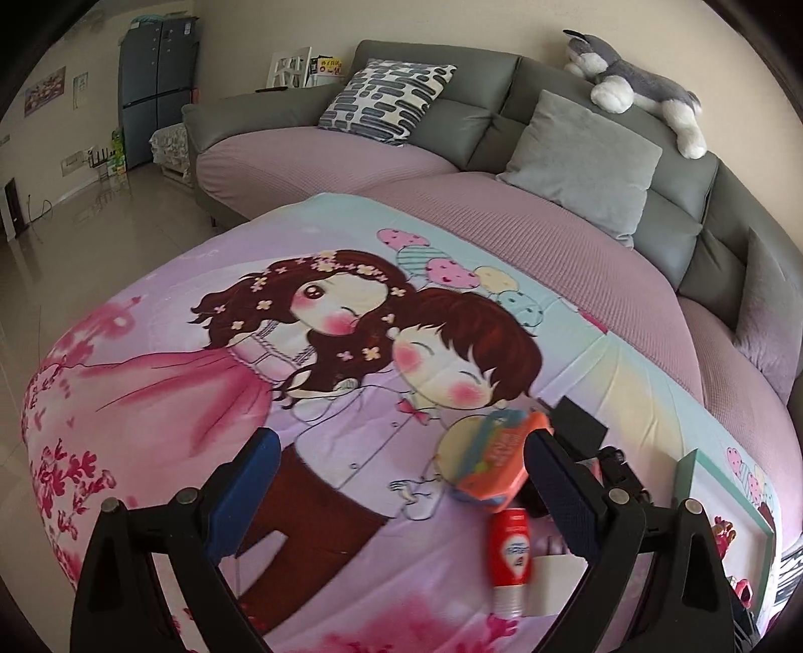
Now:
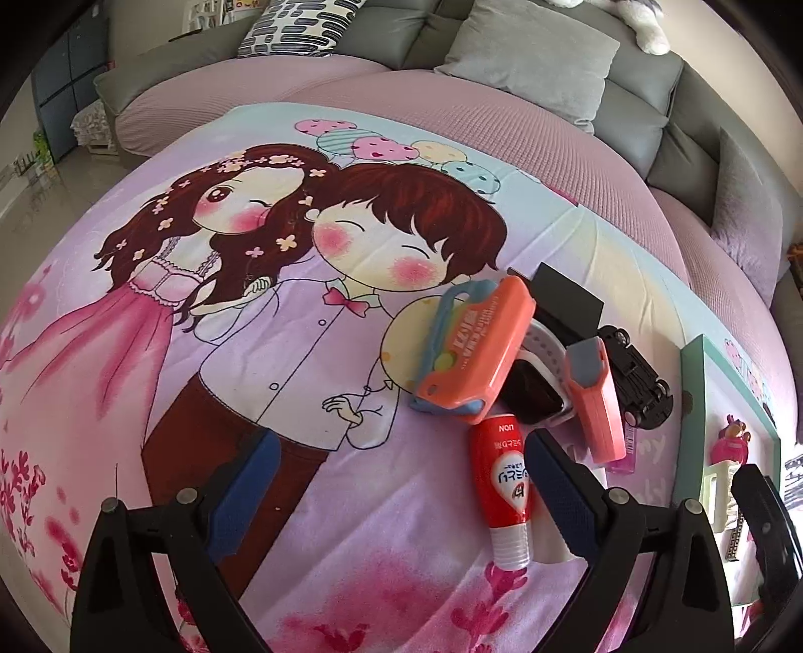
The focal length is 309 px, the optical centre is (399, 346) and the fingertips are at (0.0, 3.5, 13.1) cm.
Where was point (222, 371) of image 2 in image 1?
[314, 447]
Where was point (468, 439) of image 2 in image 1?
[489, 523]
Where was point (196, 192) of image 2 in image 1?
[293, 283]
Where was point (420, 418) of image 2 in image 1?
[457, 504]
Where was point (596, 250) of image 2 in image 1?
[614, 377]
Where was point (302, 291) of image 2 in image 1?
[381, 397]
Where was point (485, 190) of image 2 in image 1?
[530, 322]
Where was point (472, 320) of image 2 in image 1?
[505, 440]
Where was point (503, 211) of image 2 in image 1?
[541, 344]
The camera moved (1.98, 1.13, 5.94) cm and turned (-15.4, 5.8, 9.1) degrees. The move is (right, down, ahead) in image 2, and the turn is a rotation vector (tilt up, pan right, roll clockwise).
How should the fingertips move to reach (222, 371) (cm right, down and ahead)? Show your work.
Same point in image 1: (314, 447)
Lens distortion: too large to triangulate
Estimated depth: about 13.7 cm
Right of the camera: about -8.9 cm
Down from the camera: about 1.3 cm
Offset = (right, down, depth) - fingertips = (-8.9, 1.3, 13.7) - (0.0, 3.5, 13.1) = (-8.9, -2.2, 0.6) cm
Would the fingertips close on that exact spot? no
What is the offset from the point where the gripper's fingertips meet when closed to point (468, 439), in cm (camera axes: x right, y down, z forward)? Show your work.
Same point in image 1: (489, 523)
Lens distortion: too large to triangulate
Estimated depth: about 14.3 cm
Right of the camera: about 3.3 cm
Down from the camera: about 4.6 cm
Offset = (right, down, depth) - fingertips = (3.3, 4.6, 14.3) - (0.0, 3.5, 13.1) = (3.3, 1.1, 1.2) cm
Would the fingertips close on that exact spot? maybe
